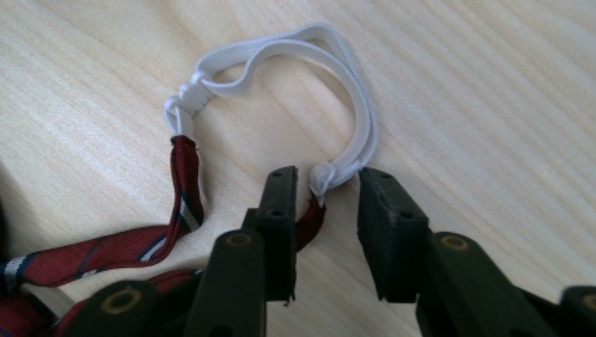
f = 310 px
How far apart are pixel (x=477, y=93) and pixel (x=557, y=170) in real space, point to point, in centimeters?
4.5cm
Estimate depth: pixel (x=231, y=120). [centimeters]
11.3cm
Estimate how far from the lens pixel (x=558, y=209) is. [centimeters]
12.0cm
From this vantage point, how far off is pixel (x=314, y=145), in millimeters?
115mm
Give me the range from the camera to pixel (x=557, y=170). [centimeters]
11.9cm
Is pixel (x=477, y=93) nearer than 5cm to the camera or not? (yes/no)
no
